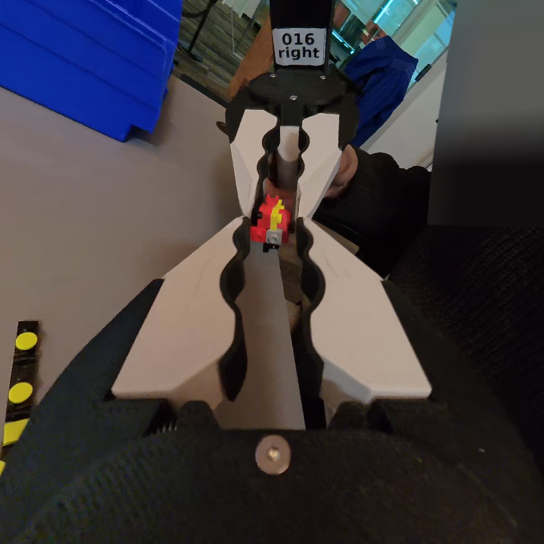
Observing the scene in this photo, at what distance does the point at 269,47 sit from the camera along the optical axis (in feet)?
7.211

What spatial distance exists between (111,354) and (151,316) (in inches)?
0.51

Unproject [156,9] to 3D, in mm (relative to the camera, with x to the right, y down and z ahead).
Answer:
(-139, -318, 342)

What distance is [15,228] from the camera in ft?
0.602

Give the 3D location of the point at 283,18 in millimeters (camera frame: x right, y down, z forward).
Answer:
(9, -177, 195)

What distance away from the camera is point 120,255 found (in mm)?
215

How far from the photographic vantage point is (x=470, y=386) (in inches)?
2.61

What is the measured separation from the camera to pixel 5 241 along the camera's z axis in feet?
0.577

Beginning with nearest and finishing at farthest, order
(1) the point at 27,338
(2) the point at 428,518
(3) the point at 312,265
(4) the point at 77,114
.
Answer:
(2) the point at 428,518 < (3) the point at 312,265 < (1) the point at 27,338 < (4) the point at 77,114

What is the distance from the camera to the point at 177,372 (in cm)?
7.0

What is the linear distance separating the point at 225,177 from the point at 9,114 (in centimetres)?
19.5

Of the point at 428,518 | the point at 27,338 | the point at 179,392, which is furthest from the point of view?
the point at 27,338

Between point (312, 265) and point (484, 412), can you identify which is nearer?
point (484, 412)

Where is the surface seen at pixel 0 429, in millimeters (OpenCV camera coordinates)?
(-114, 65, 135)

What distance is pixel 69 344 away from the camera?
16.7cm

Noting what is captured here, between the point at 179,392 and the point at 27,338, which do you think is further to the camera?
the point at 27,338

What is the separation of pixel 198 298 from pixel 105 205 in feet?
0.617

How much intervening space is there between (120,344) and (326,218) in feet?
1.039

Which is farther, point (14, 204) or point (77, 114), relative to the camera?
point (77, 114)

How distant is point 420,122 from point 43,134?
2.886m

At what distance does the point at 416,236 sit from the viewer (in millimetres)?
352

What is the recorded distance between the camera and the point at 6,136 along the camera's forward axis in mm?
214

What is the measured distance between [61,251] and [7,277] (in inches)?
1.23
